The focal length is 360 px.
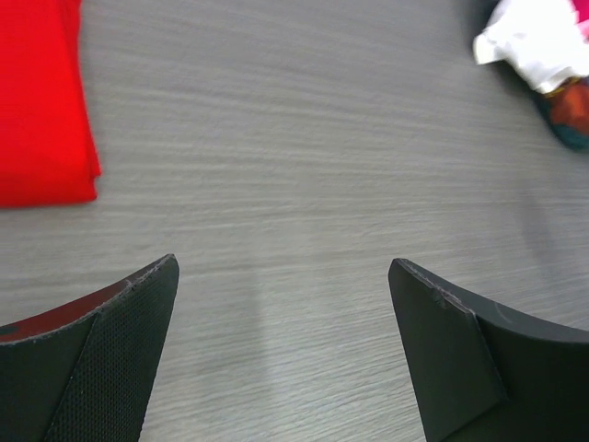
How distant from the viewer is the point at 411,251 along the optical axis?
1.129 feet

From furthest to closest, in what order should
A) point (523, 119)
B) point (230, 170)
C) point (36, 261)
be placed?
point (523, 119) → point (230, 170) → point (36, 261)

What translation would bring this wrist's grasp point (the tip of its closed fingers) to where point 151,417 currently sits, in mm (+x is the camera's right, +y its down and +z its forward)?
(-81, 95, 59)

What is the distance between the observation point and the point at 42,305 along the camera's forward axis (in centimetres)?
20.6

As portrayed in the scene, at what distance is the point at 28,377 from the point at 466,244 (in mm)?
391

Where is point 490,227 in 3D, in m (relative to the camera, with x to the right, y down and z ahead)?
(0.224, 0.006, 0.410)

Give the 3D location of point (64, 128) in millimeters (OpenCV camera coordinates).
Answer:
(-139, -57, 216)

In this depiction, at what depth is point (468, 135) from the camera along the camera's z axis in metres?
0.461

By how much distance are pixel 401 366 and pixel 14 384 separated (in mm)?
282

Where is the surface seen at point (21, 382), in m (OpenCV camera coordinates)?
(-0.048, 0.028, 0.063)

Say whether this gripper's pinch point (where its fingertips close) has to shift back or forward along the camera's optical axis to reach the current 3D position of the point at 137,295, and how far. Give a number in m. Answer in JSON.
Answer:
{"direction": "back", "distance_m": 0.038}

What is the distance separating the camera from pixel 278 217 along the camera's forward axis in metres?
0.295

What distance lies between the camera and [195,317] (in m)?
0.240

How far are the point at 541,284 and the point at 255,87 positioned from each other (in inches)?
15.13

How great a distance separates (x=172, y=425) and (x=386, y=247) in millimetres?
221

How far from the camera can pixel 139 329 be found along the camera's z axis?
11.2 cm

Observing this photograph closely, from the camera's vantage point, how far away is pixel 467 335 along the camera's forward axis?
88 mm

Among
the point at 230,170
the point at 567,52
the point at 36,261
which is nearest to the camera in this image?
the point at 36,261

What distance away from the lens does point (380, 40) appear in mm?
455

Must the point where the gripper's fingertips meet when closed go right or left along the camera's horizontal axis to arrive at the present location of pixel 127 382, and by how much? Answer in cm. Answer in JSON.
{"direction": "left", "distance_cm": 4.5}

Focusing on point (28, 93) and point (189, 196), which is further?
point (189, 196)

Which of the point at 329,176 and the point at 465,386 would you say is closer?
the point at 465,386

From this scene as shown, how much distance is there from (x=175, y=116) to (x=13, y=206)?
129 mm

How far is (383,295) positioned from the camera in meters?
0.311

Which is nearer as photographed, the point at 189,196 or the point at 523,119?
the point at 189,196

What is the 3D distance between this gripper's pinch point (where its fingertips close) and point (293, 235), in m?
0.146
